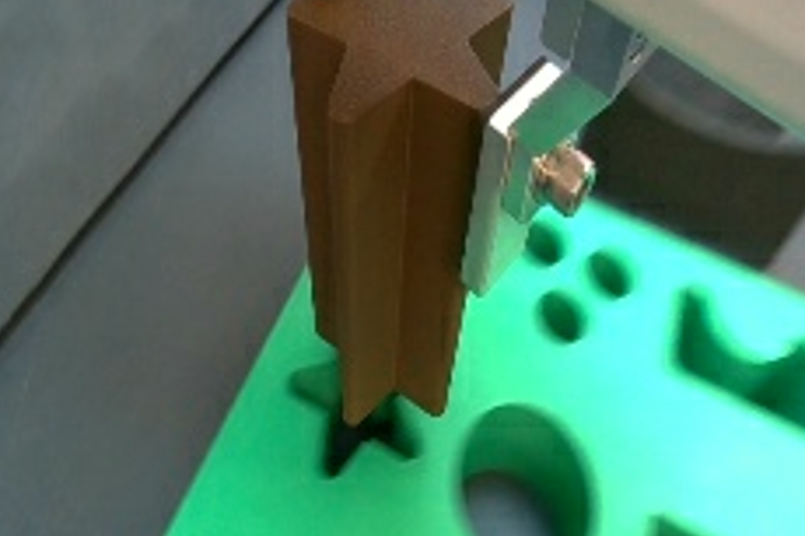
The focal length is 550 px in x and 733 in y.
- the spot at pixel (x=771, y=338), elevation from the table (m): 0.04
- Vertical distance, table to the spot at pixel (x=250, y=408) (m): 0.05
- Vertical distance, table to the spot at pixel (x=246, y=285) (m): 0.00
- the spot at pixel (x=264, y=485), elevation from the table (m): 0.05
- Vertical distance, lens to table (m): 0.23
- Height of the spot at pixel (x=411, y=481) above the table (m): 0.05
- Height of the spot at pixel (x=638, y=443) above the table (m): 0.04
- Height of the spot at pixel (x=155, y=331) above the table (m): 0.00
